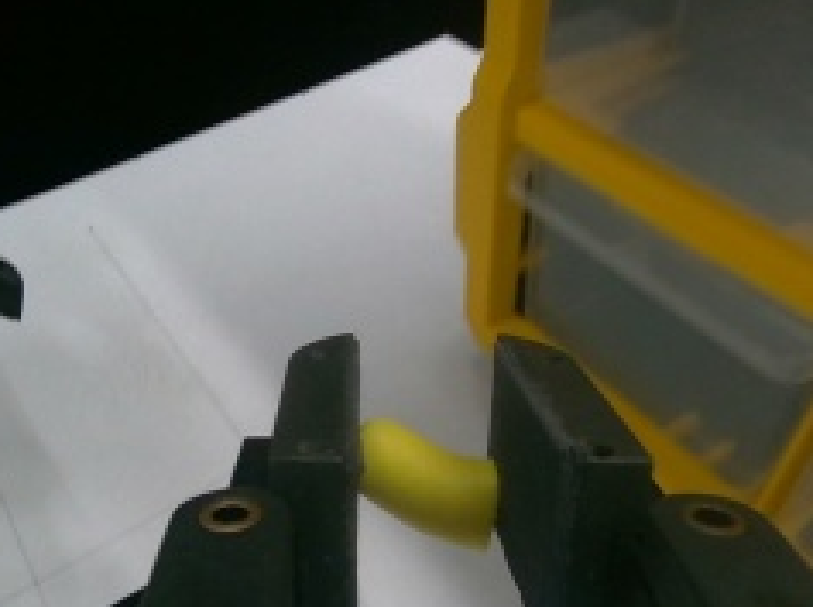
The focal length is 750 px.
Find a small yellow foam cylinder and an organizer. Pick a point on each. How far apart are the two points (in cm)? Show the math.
Small yellow foam cylinder: pixel (433, 485), depth ≈ 9.0 cm
Organizer: pixel (770, 132), depth ≈ 17.5 cm
Difference in the image plane ≈ 11.3 cm
Depth difference = 17.5 − 9.0 = 8.5 cm
Straight-line distance = √(difference in the image plane² + depth difference²) = √(11.3² + 8.5²) = 14.1 cm
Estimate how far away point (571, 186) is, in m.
0.234
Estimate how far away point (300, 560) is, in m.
0.078
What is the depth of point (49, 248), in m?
0.404
